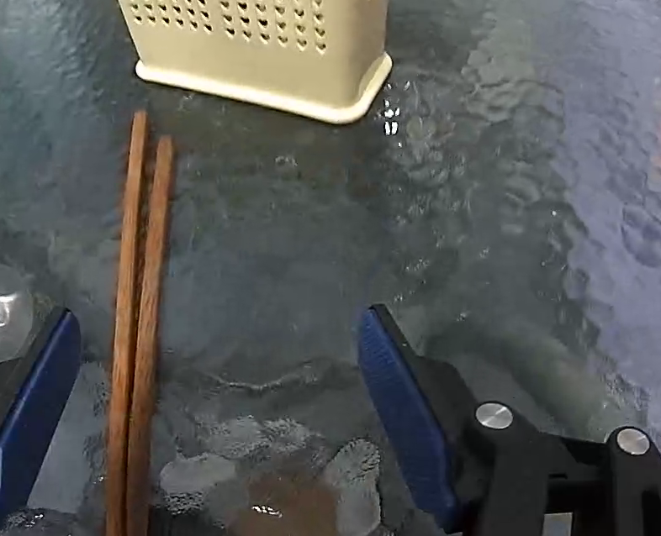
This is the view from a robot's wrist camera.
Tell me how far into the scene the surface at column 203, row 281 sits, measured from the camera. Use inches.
7.3 in.
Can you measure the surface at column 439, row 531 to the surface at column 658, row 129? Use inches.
Estimated: 8.7 in.
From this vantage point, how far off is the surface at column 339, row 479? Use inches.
Close to 5.8 in.
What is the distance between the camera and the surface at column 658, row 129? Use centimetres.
Somewhere near 23.0 cm.
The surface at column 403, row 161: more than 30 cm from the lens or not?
no
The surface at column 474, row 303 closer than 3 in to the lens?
no
